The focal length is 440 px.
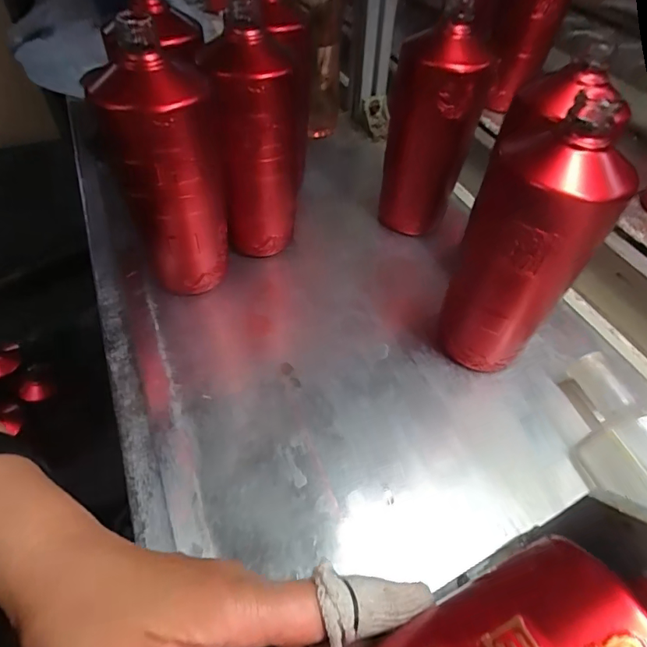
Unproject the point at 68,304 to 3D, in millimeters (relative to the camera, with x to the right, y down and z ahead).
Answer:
(-735, -55, 1287)

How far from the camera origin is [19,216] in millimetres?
1253

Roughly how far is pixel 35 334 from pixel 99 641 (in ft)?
4.71

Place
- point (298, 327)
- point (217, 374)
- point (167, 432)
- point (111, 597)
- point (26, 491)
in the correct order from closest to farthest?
point (111, 597)
point (26, 491)
point (167, 432)
point (217, 374)
point (298, 327)

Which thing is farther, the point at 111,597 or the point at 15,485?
the point at 15,485

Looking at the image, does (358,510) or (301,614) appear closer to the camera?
(301,614)

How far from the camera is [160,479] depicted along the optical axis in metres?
0.30

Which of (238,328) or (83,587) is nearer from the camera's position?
(83,587)

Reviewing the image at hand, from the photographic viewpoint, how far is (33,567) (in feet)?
0.58

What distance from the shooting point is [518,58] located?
2.061 ft

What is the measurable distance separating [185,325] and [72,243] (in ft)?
3.44

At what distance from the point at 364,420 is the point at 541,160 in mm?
221

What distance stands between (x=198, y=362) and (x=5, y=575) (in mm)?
204

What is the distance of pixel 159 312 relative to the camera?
399mm

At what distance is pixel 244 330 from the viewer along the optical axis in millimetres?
398

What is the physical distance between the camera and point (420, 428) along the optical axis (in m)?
0.35

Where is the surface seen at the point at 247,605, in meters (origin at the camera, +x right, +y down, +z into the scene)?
(-0.030, 0.110, 0.178)

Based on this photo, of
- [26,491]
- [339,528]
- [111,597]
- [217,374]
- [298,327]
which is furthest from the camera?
[298,327]

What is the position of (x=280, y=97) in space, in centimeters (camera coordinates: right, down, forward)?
(-3.4, -17.8, 34.4)

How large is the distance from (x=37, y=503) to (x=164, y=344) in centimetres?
18.0

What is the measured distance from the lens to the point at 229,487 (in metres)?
0.31

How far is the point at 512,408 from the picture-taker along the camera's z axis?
1.178ft

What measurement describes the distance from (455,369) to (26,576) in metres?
0.32
